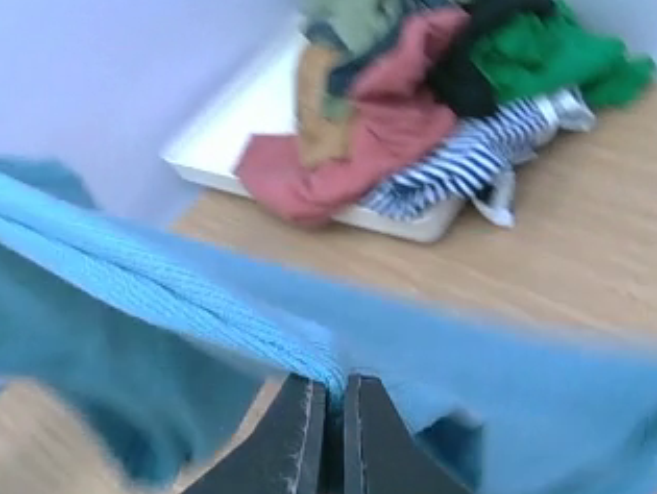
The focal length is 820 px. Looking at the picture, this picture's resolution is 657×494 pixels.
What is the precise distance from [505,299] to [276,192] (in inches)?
9.98

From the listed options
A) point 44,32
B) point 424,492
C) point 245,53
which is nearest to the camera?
point 424,492

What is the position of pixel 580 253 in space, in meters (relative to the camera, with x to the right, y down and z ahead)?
(0.215, 0.006, 0.688)

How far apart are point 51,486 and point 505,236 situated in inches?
18.58

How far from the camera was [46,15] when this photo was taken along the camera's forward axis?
84.2 cm

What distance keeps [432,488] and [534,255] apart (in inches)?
25.32

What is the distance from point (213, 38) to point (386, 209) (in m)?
0.385

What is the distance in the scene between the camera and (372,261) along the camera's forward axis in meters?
0.776

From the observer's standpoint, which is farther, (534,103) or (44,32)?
(44,32)

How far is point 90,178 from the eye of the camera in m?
0.934

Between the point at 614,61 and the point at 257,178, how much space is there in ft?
1.196

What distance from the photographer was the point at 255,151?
91.3cm

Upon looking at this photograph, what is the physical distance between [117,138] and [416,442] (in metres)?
0.890

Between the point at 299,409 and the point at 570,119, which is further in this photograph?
the point at 570,119

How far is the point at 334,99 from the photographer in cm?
76.2

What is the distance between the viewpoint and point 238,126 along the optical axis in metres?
0.974

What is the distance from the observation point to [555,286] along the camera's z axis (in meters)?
0.674

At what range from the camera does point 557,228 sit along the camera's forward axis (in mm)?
715

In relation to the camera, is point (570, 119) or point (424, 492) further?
point (570, 119)

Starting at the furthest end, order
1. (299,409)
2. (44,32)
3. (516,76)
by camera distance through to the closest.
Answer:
(44,32), (516,76), (299,409)

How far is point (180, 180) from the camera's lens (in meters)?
1.012

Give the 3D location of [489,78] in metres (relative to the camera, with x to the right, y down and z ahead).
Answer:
(0.142, -0.149, 0.725)

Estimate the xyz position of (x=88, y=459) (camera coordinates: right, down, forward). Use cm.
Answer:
(-21.9, 19.5, 74.5)
